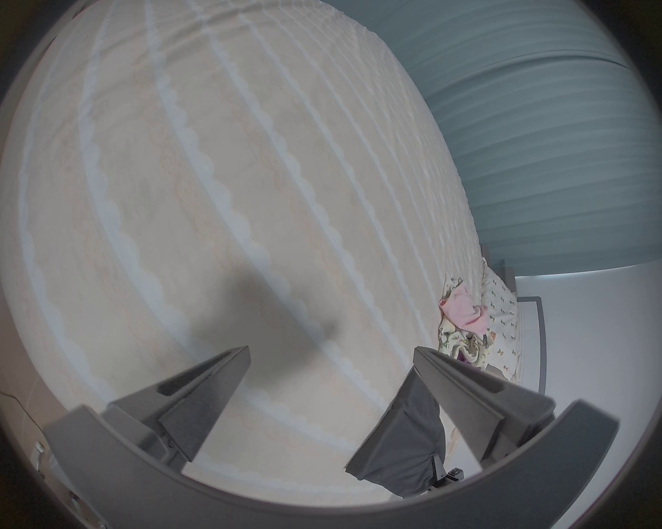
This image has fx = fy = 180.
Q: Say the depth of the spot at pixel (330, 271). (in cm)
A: About 17.9cm
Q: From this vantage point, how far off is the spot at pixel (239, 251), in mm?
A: About 127mm
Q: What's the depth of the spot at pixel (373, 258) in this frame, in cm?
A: About 22.5cm
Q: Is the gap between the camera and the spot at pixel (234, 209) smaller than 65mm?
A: No
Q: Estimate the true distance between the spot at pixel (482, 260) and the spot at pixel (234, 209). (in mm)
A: About 1451mm
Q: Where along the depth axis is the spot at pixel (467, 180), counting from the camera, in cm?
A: About 107.0cm
